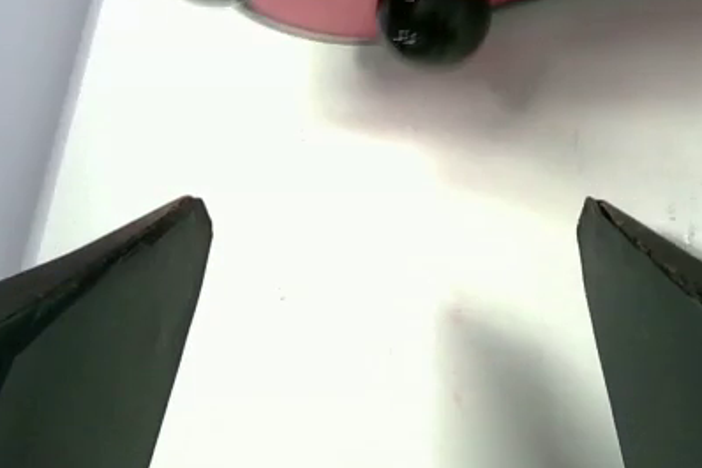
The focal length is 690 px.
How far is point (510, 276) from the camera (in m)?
0.188
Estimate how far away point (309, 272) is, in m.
0.271
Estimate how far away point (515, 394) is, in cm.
17.7
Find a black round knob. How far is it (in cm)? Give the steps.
Pixel: (433, 7)
Opposite edges: (378, 8), (491, 8)
Size in the image = 491 - 378 = 113 px
Real size ≈ 2.9 cm
Depth = focal length * real size / size in the image = 690 * 2.9 / 113 = 17.7 cm
